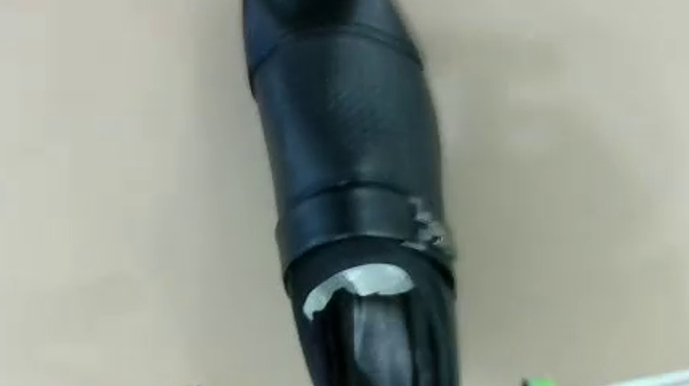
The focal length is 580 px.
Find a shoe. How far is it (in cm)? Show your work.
Location: (334, 65)
Edge pixels: (278, 212), (440, 185)
Span in pixels = √((440 - 278)² + (212 - 185)²) = 164 px
Physical span ≈ 7.4 cm
Depth = focal length · physical span / span in pixels = 580 · 7.4 / 164 = 26.2 cm
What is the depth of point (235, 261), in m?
0.328
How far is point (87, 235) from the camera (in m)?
0.331
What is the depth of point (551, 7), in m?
0.282
